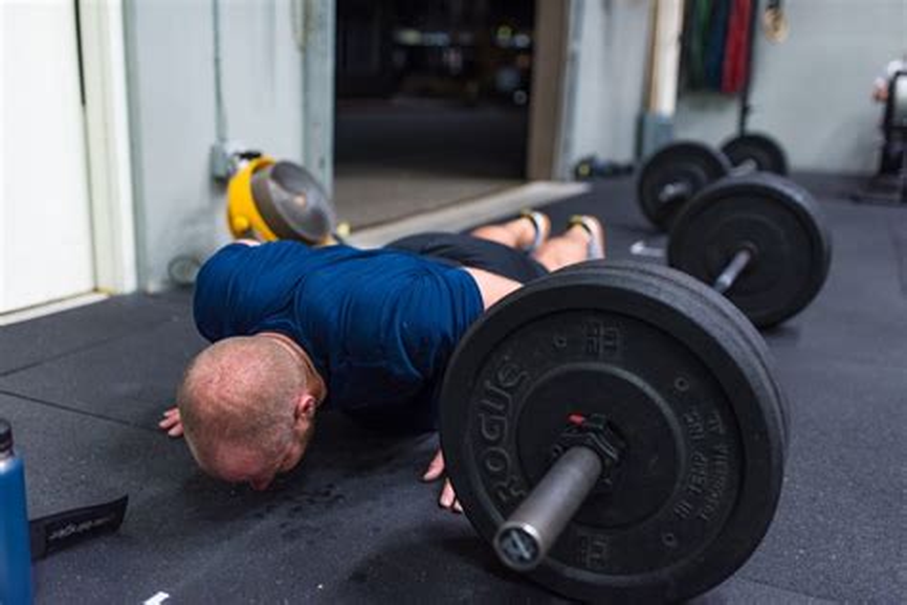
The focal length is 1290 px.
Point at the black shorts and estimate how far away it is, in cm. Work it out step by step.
Location: (473, 253)
Edges: (391, 242), (546, 270)
Apparent span = √((546 - 391)² + (270 - 242)²) = 158 px
Actual span ≈ 34.9 cm
Distance = focal length · actual span / apparent span = 1290 · 34.9 / 158 = 284.9 cm
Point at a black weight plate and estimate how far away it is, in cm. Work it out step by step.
Location: (720, 309)
Edges: (588, 261), (789, 406)
Apparent span = √((789 - 588)² + (406 - 261)²) = 248 px
Actual span ≈ 39.0 cm
Distance = focal length · actual span / apparent span = 1290 · 39.0 / 248 = 202.9 cm
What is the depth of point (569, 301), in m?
2.00
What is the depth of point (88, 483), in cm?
246.2
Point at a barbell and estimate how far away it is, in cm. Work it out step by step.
Location: (754, 246)
Edges: (682, 209), (825, 278)
Apparent span = √((825 - 682)² + (278 - 209)²) = 159 px
Actual span ≈ 43.9 cm
Distance = focal length · actual span / apparent span = 1290 · 43.9 / 159 = 356.2 cm
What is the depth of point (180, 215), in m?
3.76
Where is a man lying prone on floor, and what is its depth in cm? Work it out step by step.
Location: (345, 336)
Edges: (161, 424), (594, 221)
Apparent span = √((594 - 161)² + (424 - 221)²) = 478 px
Actual span ≈ 86.1 cm
Distance = focal length · actual span / apparent span = 1290 · 86.1 / 478 = 232.4 cm
